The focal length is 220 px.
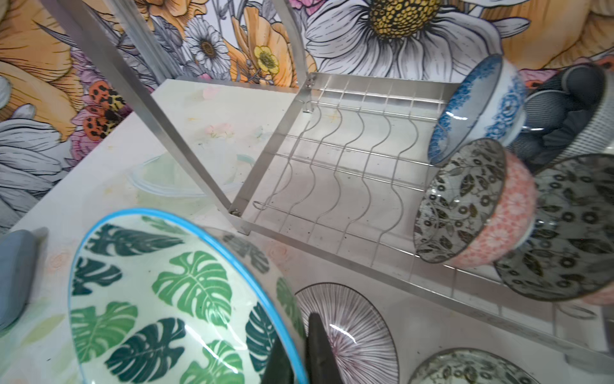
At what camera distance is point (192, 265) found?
117 millimetres

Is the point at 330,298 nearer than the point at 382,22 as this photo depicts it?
Yes

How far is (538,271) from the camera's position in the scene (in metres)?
0.206

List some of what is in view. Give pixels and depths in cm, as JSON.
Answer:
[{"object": "purple-lined bowl", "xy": [352, 325], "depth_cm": 21.5}]

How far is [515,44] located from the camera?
308mm

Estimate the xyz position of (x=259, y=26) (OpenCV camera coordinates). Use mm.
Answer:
(-85, -339, 441)

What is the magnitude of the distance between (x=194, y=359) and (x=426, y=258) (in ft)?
0.681

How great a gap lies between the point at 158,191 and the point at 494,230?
0.478 meters

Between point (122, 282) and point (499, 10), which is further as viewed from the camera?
point (499, 10)

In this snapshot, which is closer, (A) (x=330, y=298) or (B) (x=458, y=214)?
(A) (x=330, y=298)

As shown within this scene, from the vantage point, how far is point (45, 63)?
1.459ft

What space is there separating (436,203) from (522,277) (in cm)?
9.7

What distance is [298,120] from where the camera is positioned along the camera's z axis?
42.9 cm

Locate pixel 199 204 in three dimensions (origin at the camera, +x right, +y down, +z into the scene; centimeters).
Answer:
(-17.4, 0.2, 37.0)

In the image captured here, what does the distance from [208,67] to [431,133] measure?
57.6 cm

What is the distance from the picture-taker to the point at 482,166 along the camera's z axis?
21.6cm

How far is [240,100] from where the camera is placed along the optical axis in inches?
19.77

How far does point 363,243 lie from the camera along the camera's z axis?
28.6cm
